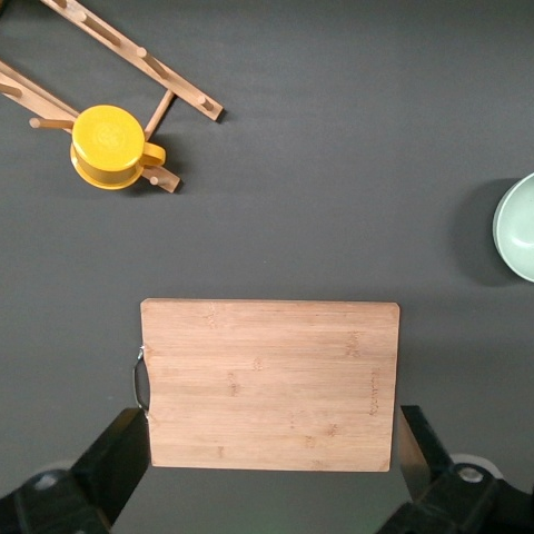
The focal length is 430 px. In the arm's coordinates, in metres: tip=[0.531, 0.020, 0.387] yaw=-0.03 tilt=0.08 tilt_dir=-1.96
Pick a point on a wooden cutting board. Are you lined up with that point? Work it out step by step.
Wooden cutting board: pixel (265, 384)
Going straight down, the gripper lands at: (302, 269)
Offset right in the image ≈ -0.052 m
Offset up in the image ≈ -0.151 m
Image right, in the arm's axes = (cos(yaw), sin(yaw)) = (cos(-0.03), sin(-0.03)) = (1.000, -0.030)
Image up, in the arm's axes = (-sin(yaw), cos(yaw)) = (0.030, 1.000)
Move = offset right * image right + offset up * image up = -0.052 * (1.000, -0.030) + (-0.151) * (0.030, 1.000) = (-0.057, -0.149) m
New position = tip + move = (0.531, 0.020) + (-0.057, -0.149) = (0.474, -0.129) m
Length of the move = sqrt((-0.057)^2 + (-0.149)^2) = 0.160 m
Lined up (within 0.02 m)? 0.160 >= 0.02, so no
